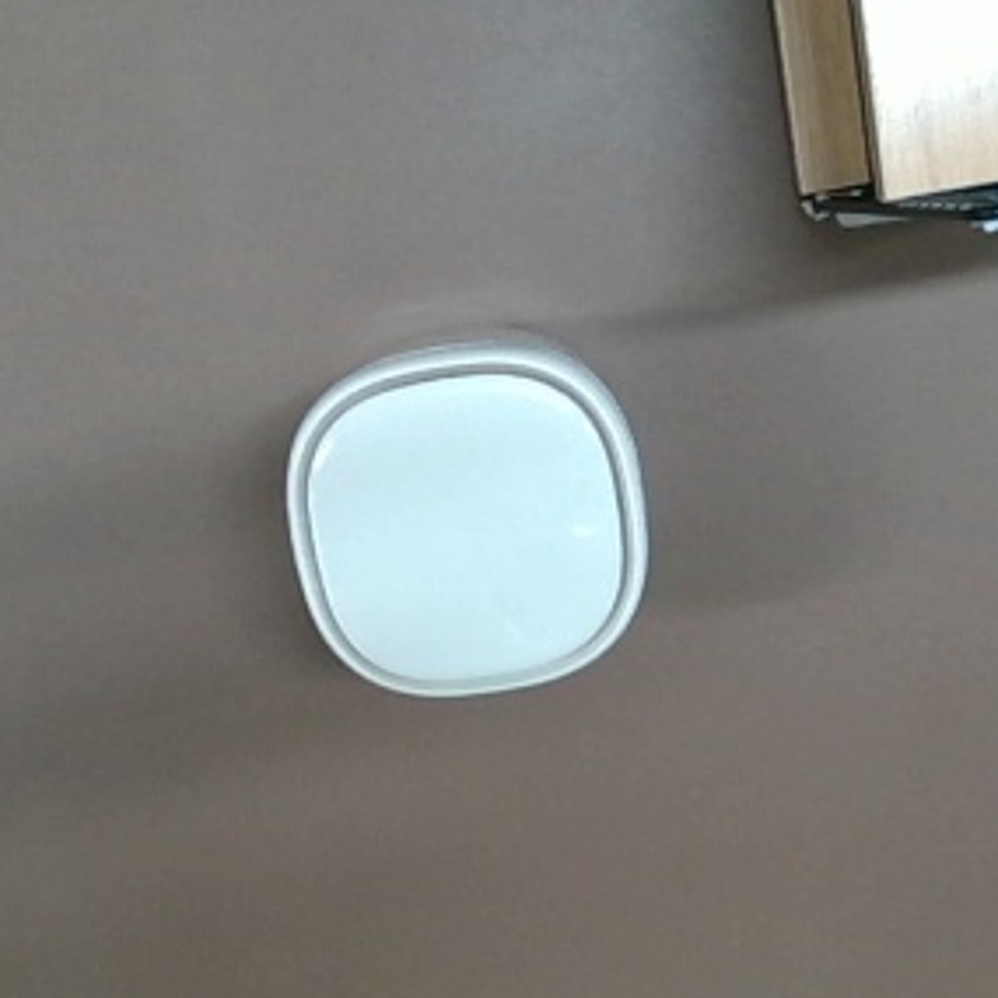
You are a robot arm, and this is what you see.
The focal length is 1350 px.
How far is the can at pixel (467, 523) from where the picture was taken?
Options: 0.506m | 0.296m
0.506m
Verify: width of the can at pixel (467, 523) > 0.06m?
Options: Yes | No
Yes
